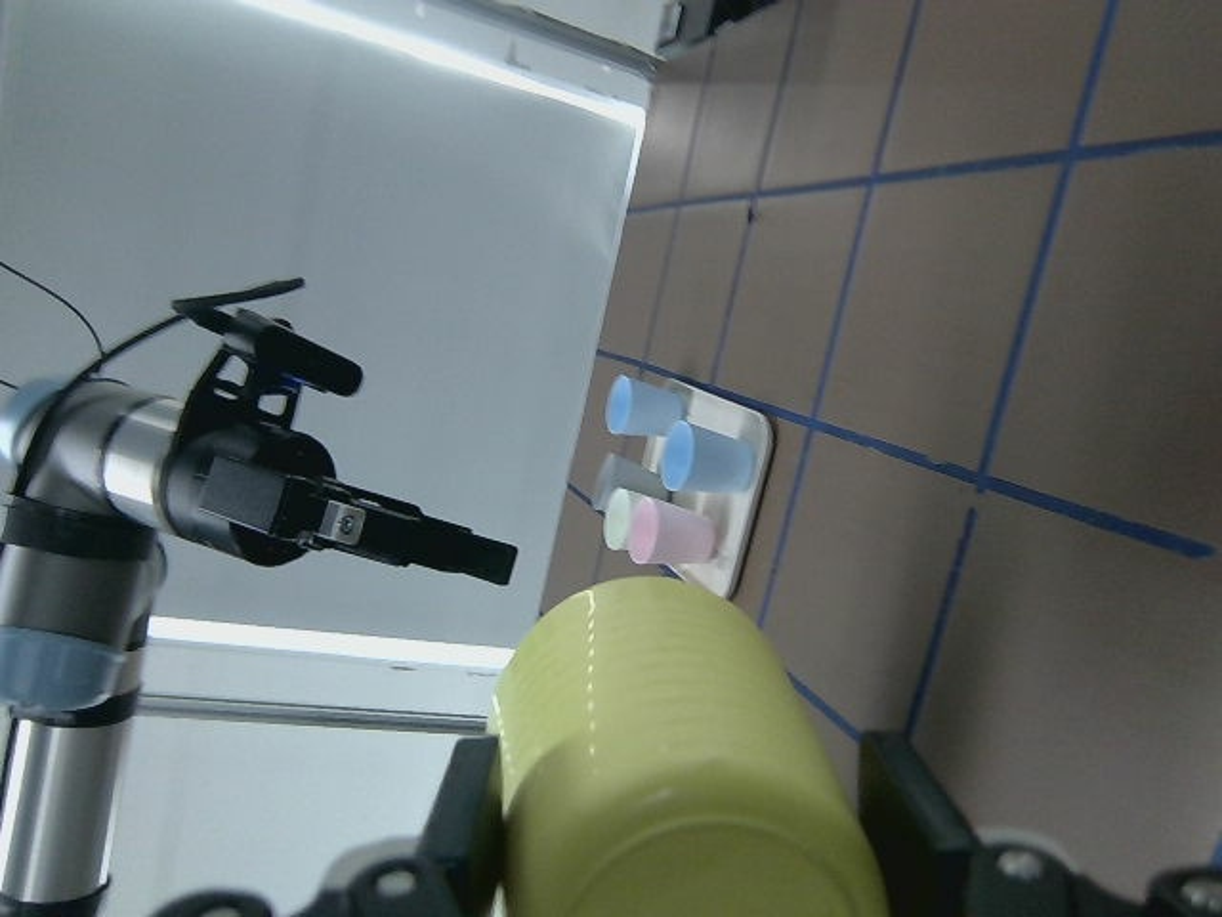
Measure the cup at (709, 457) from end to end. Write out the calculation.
Actual size ≈ 10.3 cm
Endpoints: (663, 454), (754, 461)
Size in pixels = √((754 - 663)² + (461 - 454)²) = 91 px
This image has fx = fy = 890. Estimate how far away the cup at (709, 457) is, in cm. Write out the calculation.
Distance = focal length × actual size / size in pixels = 890 × 10.3 / 91 = 100.7 cm
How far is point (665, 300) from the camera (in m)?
1.29
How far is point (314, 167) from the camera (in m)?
2.25
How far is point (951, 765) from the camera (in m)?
0.65
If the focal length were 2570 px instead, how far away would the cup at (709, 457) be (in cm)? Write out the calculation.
Distance = focal length × actual size / size in pixels = 2570 × 10.3 / 91 = 290.9 cm
